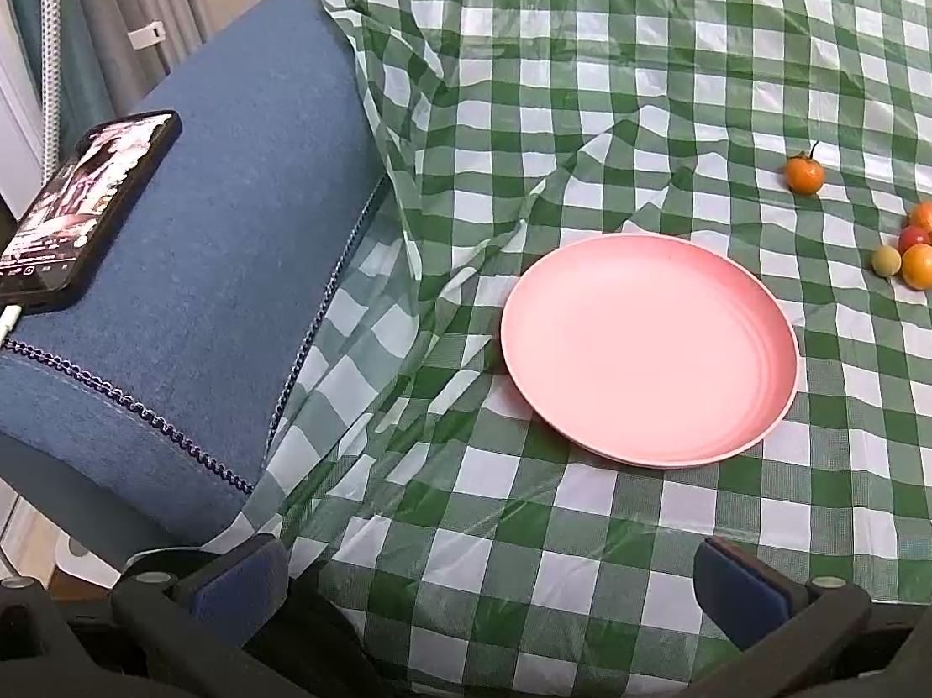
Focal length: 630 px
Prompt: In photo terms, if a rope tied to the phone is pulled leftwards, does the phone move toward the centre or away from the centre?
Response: away from the centre

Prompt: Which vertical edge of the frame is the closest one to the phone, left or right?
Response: left

